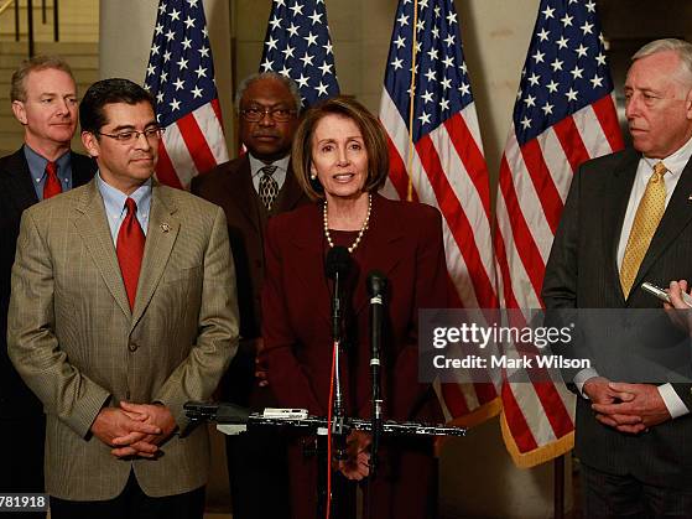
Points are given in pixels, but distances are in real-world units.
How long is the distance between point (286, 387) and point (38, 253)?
774 millimetres

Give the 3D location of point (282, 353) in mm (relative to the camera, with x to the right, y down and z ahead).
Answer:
(-180, 268, 3055)

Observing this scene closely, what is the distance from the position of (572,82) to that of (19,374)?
91.8 inches

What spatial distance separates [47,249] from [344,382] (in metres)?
0.90

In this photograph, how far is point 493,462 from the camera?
16.0ft

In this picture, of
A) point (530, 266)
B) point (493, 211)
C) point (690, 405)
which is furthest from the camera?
point (493, 211)

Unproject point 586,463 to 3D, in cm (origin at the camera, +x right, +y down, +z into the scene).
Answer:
(68, 58, 304)

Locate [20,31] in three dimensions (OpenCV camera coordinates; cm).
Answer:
(-324, -227, 1066)

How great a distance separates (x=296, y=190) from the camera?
3.73 meters

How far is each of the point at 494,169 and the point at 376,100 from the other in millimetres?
1118

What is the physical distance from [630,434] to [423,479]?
0.59 meters

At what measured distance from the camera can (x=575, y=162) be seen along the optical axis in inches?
164

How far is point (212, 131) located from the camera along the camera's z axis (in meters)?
4.47

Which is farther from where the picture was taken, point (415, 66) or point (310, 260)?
point (415, 66)

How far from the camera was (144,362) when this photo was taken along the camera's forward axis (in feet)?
9.71

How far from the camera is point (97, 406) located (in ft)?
9.51

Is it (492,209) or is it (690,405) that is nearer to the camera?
(690,405)

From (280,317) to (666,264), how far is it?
1.08 m

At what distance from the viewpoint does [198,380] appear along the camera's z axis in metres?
2.99

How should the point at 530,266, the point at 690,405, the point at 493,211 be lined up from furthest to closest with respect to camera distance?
the point at 493,211
the point at 530,266
the point at 690,405

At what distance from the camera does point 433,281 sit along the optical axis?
10.1 feet

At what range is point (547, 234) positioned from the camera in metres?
4.20
